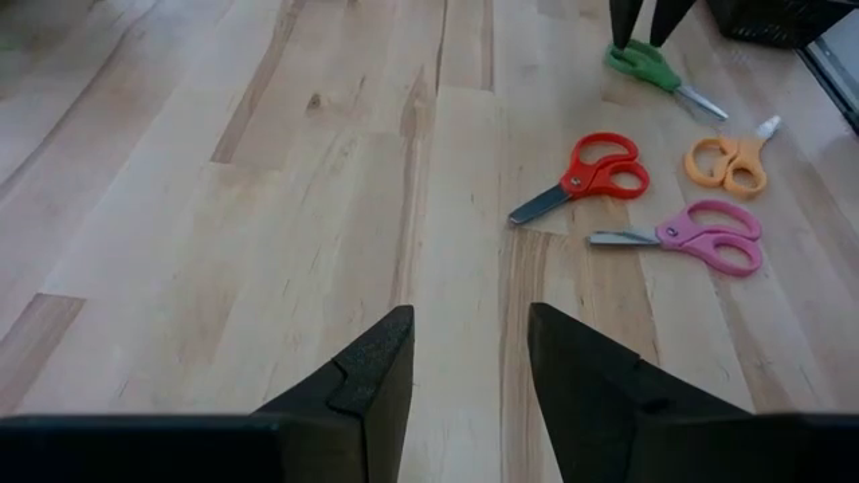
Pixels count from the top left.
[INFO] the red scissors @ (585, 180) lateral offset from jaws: right by 3.4 inches
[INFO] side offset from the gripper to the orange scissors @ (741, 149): right by 8.6 inches
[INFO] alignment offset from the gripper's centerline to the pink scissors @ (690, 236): right by 5.8 inches, down by 1.2 inches
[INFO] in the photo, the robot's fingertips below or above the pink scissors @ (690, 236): below
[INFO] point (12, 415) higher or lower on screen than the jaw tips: lower
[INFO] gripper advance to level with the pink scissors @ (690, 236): 6.1 inches
